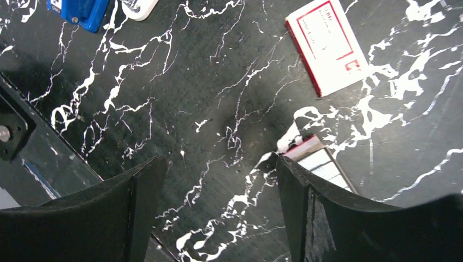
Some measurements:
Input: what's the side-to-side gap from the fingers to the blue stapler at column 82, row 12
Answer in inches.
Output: Close to 5.2 in to the left.
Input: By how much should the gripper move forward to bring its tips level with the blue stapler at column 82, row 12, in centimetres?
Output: 15.0 cm more.
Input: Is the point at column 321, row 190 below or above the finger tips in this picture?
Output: The point at column 321, row 190 appears below the finger tips in the picture.
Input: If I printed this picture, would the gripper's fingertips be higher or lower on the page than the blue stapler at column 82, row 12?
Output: In the picture, the gripper's fingertips appear lower than the blue stapler at column 82, row 12.
